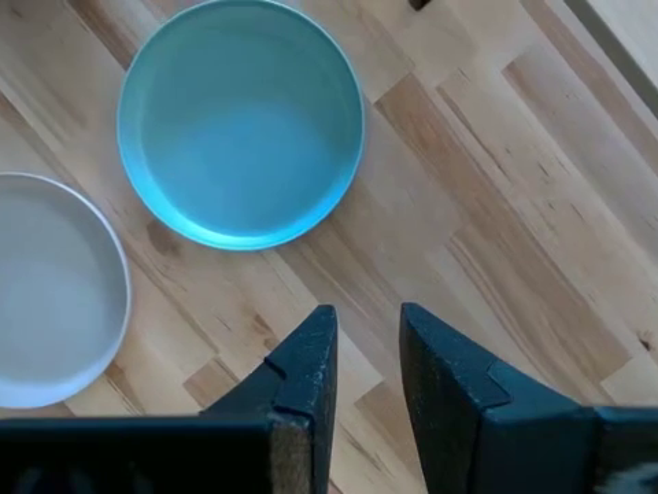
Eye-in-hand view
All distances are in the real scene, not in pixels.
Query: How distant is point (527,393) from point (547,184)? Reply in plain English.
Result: The distance from point (547,184) to point (527,393) is 32.6cm.
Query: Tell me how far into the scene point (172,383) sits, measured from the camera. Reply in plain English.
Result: Looking through the camera, point (172,383) is about 36.7cm away.
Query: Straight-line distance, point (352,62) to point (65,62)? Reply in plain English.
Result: From point (352,62) to point (65,62) it is 23.0cm.
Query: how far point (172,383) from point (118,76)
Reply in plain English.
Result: The real-world distance between point (172,383) and point (118,76) is approximately 25.3cm.
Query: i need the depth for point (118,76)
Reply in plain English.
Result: The range from the camera to point (118,76) is 35.1cm.
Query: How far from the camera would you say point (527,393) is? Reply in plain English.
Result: Point (527,393) appears at a camera distance of 6.4cm.
